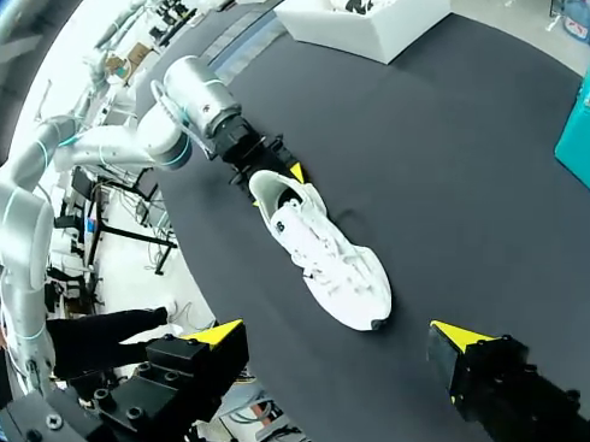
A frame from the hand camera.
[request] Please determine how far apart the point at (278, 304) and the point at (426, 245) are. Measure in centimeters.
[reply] 27.7
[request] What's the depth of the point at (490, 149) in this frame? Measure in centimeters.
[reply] 31.3
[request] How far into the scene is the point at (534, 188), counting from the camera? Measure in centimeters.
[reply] 26.0
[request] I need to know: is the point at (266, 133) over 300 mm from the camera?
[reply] yes
